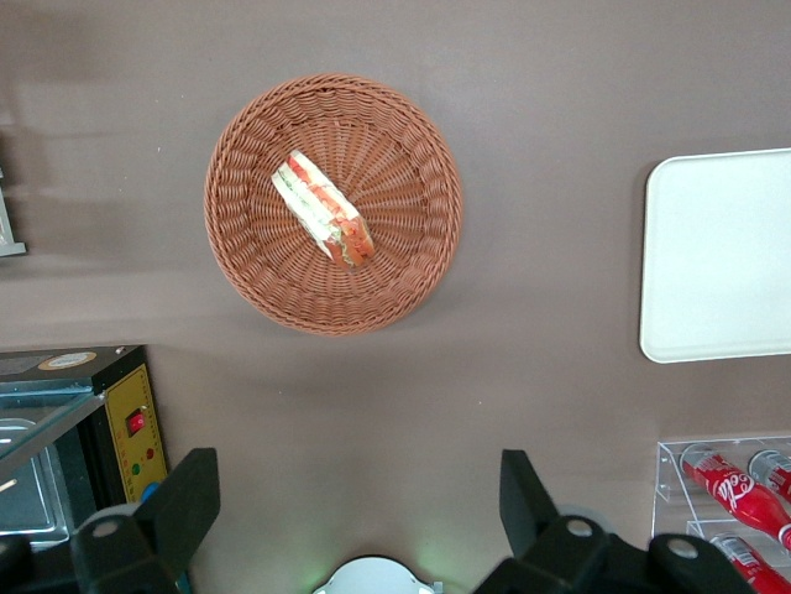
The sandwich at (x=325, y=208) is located 36.2 cm from the end effector's fingertips.
